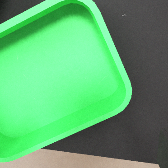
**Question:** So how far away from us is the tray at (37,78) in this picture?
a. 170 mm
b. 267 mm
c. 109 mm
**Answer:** a

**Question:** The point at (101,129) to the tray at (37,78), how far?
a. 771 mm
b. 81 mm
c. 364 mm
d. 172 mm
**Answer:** b

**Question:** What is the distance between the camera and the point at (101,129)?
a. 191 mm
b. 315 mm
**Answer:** a

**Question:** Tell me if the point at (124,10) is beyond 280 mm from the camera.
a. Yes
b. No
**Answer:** b

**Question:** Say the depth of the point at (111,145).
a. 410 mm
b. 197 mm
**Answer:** b

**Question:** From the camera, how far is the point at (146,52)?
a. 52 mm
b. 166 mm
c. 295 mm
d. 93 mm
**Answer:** b

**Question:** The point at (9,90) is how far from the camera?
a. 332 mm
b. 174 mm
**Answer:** b

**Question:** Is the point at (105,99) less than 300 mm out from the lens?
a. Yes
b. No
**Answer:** a

